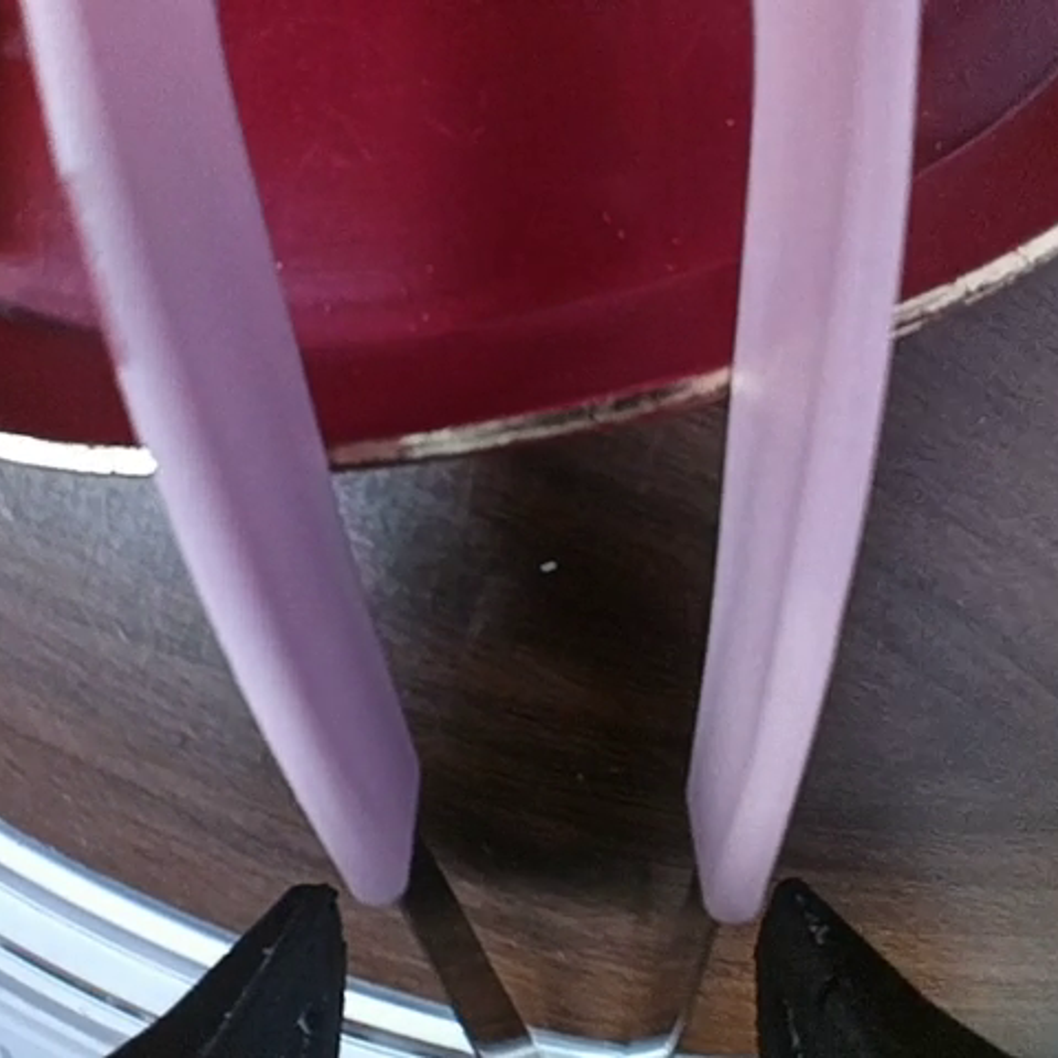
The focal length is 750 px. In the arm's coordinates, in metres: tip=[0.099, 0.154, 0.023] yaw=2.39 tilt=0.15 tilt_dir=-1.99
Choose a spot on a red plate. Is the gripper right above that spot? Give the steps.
Red plate: pixel (503, 186)
Going straight down, the gripper lands at: (552, 840)
Error right in the image ≈ -0.005 m
Error up in the image ≈ 0.093 m
Image right, in the arm's axes = (cos(yaw), sin(yaw)) = (cos(2.39), sin(2.39)) = (-0.731, 0.683)
Image up, in the arm's axes = (-sin(yaw), cos(yaw)) = (-0.683, -0.731)
Move = error right × image right + error up × image up = -0.005 × (-0.731, 0.683) + 0.093 × (-0.683, -0.731) = (-0.060, -0.071) m
New position = tip + move = (0.099, 0.154) + (-0.060, -0.071) = (0.039, 0.083) m
Distance to move = √((-0.060)² + (-0.071)²) = 0.093 m
Lined up (within 0.02 m)? 0.093 ≥ 0.02, so no
